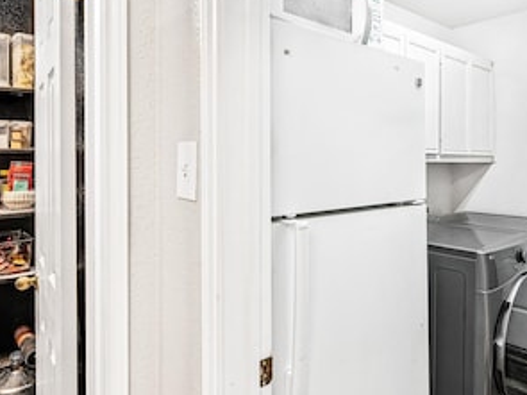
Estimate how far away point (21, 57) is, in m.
2.336
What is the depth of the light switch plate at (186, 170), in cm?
94.5
